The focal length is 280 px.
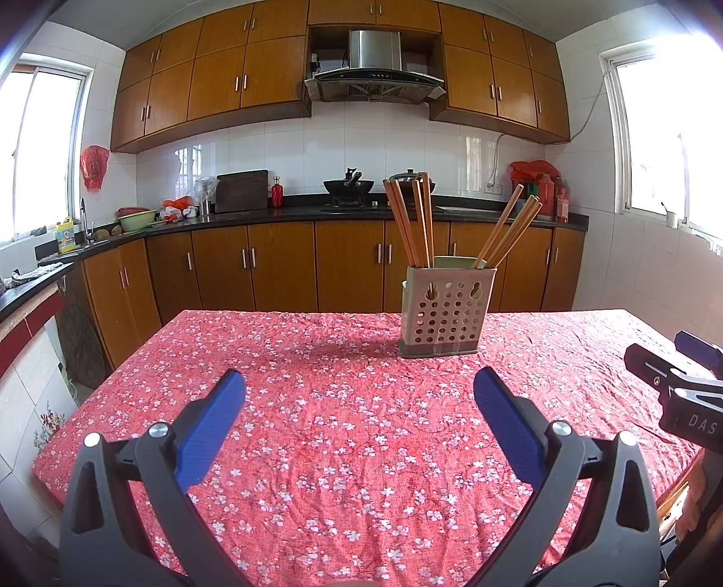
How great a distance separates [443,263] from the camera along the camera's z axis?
42.2 cm

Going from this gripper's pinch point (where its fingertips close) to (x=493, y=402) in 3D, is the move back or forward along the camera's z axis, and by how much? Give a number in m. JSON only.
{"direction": "back", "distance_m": 0.041}

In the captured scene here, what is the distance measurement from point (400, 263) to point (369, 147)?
944 mm

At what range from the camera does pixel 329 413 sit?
0.301 m

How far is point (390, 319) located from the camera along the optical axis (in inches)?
21.16

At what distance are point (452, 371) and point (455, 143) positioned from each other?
202.5 cm

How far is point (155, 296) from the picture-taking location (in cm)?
151.7

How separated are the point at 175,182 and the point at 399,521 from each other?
250.3 cm

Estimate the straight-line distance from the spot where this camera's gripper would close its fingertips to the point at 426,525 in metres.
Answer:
0.169

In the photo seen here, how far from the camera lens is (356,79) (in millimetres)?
1290

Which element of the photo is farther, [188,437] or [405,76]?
[405,76]

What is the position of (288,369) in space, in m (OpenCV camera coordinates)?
(-0.103, 0.108, 0.383)

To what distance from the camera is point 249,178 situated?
1.786m

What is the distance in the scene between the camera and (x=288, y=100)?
135.2 cm

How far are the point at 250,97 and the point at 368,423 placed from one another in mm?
1855

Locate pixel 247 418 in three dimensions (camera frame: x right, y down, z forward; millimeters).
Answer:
(-131, 144, 281)

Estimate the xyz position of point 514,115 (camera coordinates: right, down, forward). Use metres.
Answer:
(1.085, -1.261, 1.431)

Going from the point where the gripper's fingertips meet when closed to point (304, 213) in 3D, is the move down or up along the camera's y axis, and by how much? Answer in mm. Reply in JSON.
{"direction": "up", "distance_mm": 478}

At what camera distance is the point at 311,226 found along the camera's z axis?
56.90 inches

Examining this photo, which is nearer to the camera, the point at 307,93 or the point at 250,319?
the point at 250,319

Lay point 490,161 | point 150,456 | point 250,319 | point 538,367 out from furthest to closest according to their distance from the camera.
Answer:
point 490,161 → point 250,319 → point 538,367 → point 150,456

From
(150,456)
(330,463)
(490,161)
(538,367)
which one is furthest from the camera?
(490,161)

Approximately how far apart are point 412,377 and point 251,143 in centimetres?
206.8

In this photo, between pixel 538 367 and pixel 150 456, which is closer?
pixel 150 456

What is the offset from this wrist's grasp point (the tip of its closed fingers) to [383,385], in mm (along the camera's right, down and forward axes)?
(30, 85, 220)

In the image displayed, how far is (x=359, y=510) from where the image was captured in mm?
184

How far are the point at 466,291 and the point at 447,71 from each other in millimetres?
1790
